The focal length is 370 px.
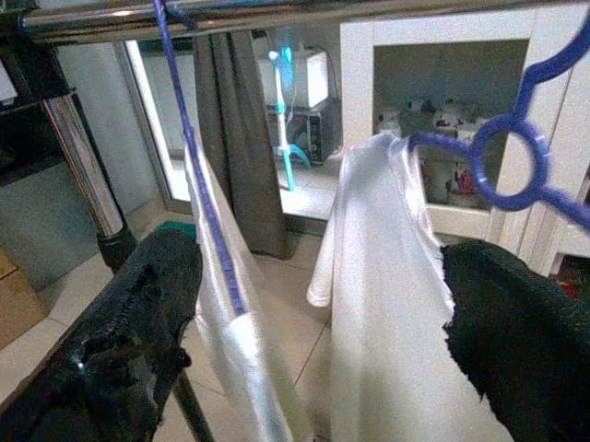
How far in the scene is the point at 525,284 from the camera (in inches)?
2.85

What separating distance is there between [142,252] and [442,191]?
2.709 feet

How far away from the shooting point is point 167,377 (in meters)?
0.077

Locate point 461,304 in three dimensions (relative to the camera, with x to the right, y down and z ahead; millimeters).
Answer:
(42, 21, 92)

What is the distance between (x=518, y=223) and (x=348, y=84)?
0.434m

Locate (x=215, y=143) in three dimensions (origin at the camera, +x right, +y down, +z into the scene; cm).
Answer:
(-25.0, -24.5, 119.7)

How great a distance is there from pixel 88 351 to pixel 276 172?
119.0 cm

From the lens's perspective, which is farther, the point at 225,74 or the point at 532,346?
the point at 225,74

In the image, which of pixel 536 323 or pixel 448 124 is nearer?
pixel 536 323

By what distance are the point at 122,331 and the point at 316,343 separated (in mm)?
1083

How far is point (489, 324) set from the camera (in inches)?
3.21

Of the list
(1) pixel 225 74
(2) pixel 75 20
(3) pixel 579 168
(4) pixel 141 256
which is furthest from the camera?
(1) pixel 225 74

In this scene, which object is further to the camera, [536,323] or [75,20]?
[75,20]

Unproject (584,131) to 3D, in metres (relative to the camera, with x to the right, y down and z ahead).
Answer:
(0.480, -0.146, 0.610)

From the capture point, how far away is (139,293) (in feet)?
0.231

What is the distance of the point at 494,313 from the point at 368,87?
0.724 m

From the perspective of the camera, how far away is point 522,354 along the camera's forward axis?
7.2 centimetres

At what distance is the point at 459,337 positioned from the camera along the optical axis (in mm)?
92

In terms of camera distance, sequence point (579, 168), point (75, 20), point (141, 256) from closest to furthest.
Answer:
point (141, 256), point (75, 20), point (579, 168)

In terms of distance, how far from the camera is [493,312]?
0.262ft

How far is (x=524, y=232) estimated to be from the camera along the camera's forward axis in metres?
0.735

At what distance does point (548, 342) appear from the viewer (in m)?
0.066
